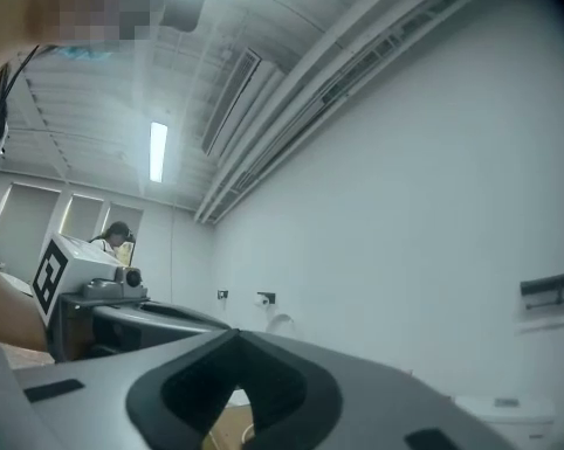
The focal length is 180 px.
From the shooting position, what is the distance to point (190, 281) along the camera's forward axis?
2927 millimetres

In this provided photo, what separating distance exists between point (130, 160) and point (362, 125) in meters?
2.845

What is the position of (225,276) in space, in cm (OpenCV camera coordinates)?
(-86.5, 79.1, 254.0)

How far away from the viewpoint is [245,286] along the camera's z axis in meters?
1.968

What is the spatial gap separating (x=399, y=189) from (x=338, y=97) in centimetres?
98.6

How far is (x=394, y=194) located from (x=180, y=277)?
3.351m

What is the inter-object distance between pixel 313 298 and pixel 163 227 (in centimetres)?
310.8

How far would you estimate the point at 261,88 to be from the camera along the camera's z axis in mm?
1316

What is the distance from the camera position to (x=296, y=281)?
4.432 feet

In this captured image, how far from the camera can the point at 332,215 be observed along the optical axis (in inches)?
48.72

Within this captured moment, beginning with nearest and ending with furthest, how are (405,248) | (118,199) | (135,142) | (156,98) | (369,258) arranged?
1. (405,248)
2. (369,258)
3. (156,98)
4. (135,142)
5. (118,199)

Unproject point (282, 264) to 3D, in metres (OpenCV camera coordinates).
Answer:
(0.010, 0.351, 1.543)

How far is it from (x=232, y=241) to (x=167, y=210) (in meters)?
1.687

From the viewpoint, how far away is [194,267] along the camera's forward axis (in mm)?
3072

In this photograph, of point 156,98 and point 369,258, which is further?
point 156,98

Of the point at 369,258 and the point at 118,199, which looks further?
the point at 118,199

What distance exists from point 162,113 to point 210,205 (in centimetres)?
163.0

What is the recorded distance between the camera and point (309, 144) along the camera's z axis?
1638 millimetres

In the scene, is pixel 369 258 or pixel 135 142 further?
pixel 135 142

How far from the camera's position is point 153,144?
1573 mm

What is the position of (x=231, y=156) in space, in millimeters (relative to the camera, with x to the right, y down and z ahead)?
(-542, -776, 1856)

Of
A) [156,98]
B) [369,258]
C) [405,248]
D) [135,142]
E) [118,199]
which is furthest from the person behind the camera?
[118,199]

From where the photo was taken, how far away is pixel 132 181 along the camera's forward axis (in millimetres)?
2359
